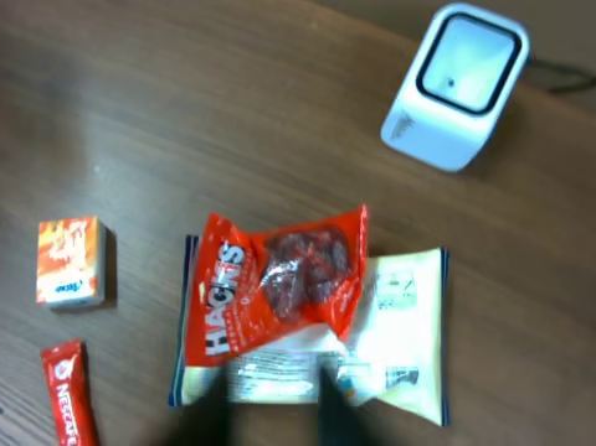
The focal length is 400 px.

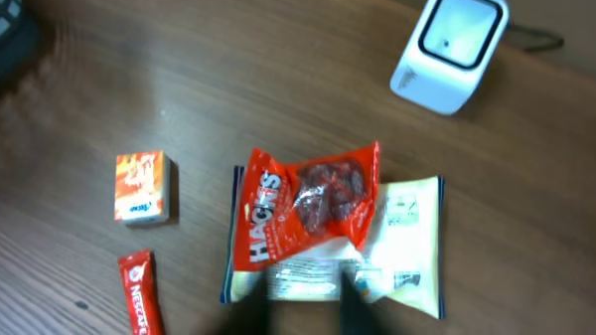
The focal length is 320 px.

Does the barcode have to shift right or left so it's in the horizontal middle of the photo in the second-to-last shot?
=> Left.
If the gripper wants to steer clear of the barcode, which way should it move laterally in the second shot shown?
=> Left.
